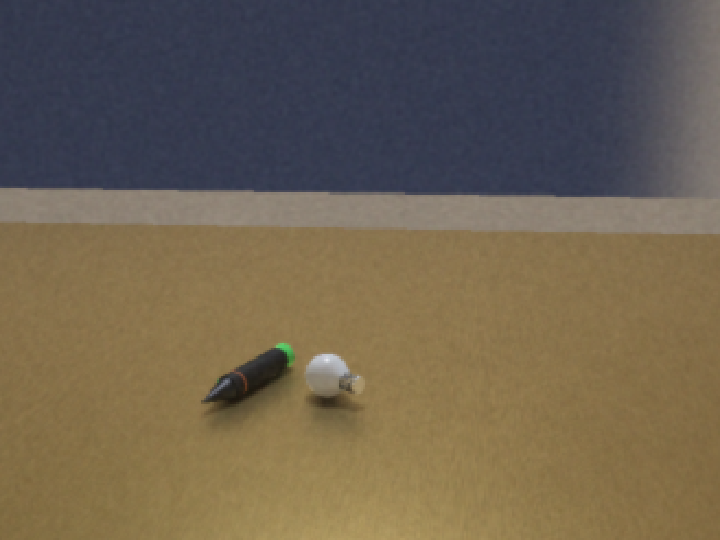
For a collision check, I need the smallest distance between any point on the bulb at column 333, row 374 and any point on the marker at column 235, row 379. 3 centimeters
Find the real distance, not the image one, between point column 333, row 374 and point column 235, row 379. 6 centimeters
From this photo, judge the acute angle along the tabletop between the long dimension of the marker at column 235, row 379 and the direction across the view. 62 deg
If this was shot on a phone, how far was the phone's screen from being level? 75 deg
